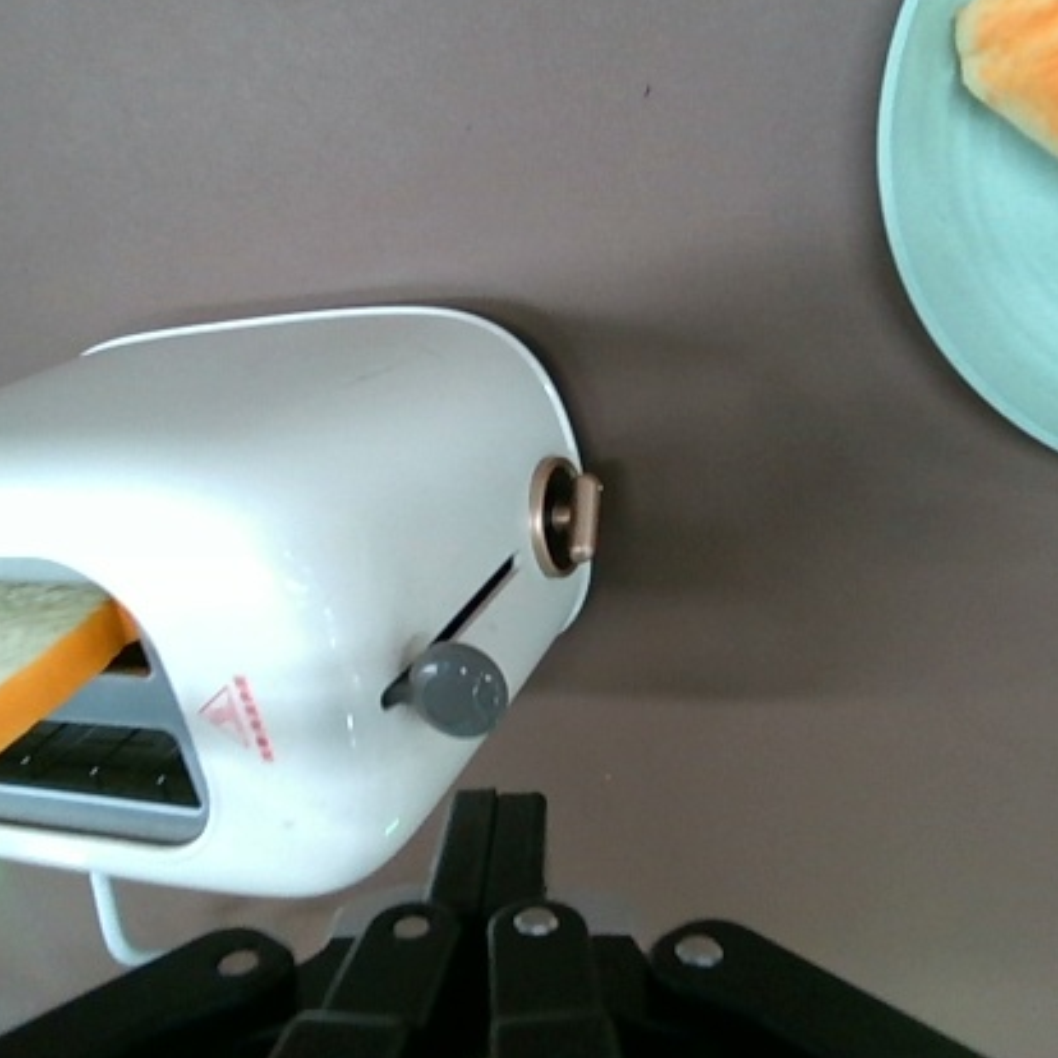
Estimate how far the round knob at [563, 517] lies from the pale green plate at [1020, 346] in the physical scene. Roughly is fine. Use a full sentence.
The vector from the pale green plate to the round knob has a length of 145 mm.
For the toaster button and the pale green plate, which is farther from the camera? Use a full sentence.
Between the pale green plate and the toaster button, the one that lies farther from the camera is the pale green plate.
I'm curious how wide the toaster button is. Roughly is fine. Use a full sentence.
Edge to edge, the toaster button spans 23 mm.
